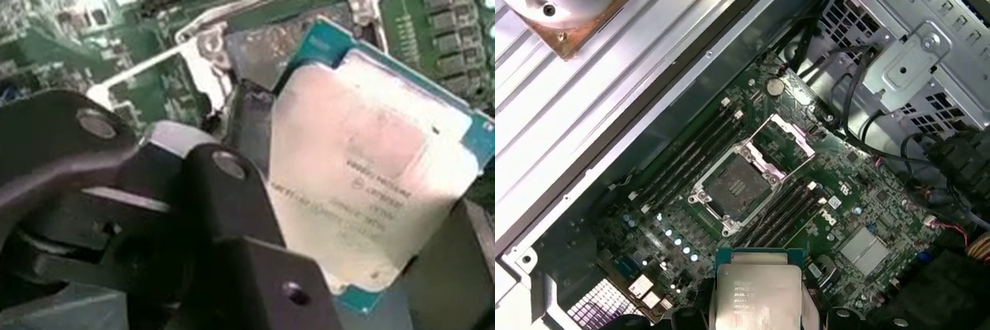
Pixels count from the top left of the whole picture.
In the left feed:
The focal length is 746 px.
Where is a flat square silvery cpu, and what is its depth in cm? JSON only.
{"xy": [370, 179], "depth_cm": 14.4}
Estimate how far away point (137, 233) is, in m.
0.110
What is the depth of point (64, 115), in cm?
10.7
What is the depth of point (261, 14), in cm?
33.5
